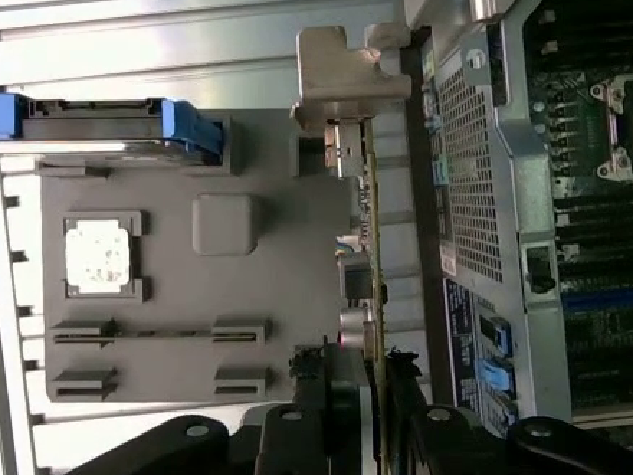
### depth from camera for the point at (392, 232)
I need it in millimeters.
409 mm.

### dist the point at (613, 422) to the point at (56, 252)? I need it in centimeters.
40.4 cm.

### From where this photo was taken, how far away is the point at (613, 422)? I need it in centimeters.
39.0 cm.

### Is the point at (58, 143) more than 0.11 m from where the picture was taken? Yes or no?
Yes.

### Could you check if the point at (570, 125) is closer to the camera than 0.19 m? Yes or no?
No.

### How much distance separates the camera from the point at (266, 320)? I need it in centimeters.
40.8 cm.

